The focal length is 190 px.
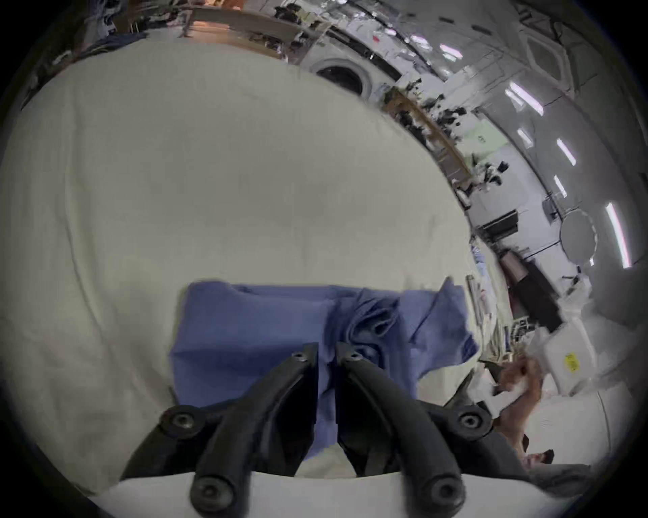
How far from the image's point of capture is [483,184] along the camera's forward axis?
2822 millimetres

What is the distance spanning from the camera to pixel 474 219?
3713 mm

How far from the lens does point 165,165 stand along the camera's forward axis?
133 mm
